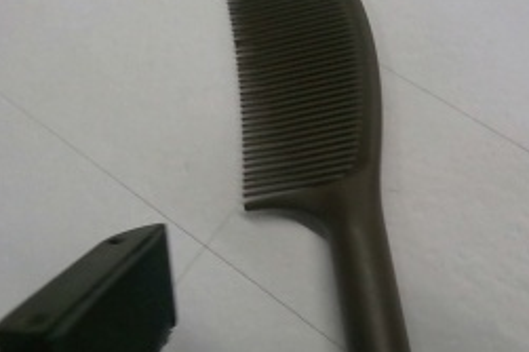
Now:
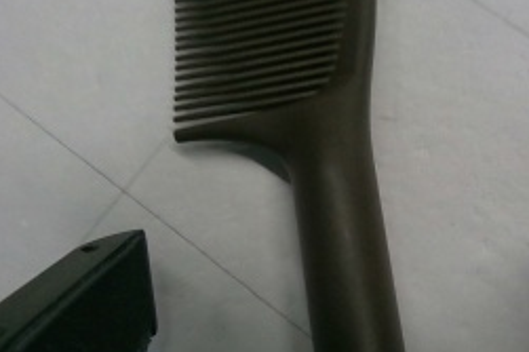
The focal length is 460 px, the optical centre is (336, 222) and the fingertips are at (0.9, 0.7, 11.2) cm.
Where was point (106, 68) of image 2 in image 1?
[191, 159]
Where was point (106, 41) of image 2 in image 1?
[192, 140]
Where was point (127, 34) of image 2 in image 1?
[207, 135]
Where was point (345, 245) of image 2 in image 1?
[367, 279]
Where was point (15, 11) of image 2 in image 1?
[127, 121]
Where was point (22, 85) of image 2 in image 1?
[131, 172]
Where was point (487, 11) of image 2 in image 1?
[461, 113]
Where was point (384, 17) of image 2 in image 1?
[388, 119]
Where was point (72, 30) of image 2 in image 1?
[167, 133]
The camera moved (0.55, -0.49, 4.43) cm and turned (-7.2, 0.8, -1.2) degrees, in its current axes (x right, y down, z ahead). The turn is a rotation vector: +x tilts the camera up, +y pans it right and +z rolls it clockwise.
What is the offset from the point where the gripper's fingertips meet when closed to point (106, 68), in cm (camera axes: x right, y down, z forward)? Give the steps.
Match in image 1: (191, 159)
Lens distortion: small
With the camera's turn undone = (191, 159) rotated by (7.2, -0.8, 1.2) degrees = (182, 95)
Disparity in x = 182 - 106 = 76 px
Pixels from centre = 182 - 336 = -154 px
Depth = (focal length * move right - pixels from centre * move ahead) / disparity = (460 * 0.55 - (-154) * 4.43) / 76 = (253 - (-682.22)) / 76 = 935.22 / 76 = 12.3 cm
Right of the camera = (x - centre x) * depth / focal length = (106 - 336) * 12.3 / 460 = -6.2 cm
Down from the camera = (y - centre y) * depth / focal length = (68 - 222) * 12.3 / 460 = -4.1 cm
Offset = (right, down, depth) - fingertips = (-6.2, -4.1, 12.3) - (0.9, 0.7, 11.2) = (-7.1, -4.8, 1.1) cm
Between the fingers? no
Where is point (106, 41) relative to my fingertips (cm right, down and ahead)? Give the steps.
Match in image 1: (192, 140)
Lens distortion: small
With the camera's turn undone = (192, 140) rotated by (7.2, -0.8, 1.2) degrees = (183, 75)
Disparity in x = 183 - 106 = 77 px
Pixels from centre = 183 - 336 = -153 px
Depth = (focal length * move right - pixels from centre * move ahead) / disparity = (460 * 0.55 - (-153) * 4.43) / 77 = (253 - (-677.79)) / 77 = 930.79 / 77 = 12.1 cm
Right of the camera = (x - centre x) * depth / focal length = (106 - 336) * 12.1 / 460 = -6.0 cm
Down from the camera = (y - centre y) * depth / focal length = (41 - 222) * 12.1 / 460 = -4.8 cm
Offset = (right, down, depth) - fingertips = (-6.0, -4.8, 12.1) - (0.9, 0.7, 11.2) = (-6.9, -5.5, 0.9) cm
Between the fingers? no
